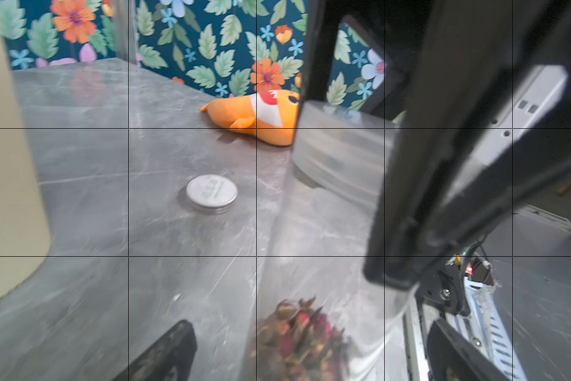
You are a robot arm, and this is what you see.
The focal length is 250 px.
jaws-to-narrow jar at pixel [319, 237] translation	Right: 0.1 cm; up: 4.4 cm; back: 0.3 cm
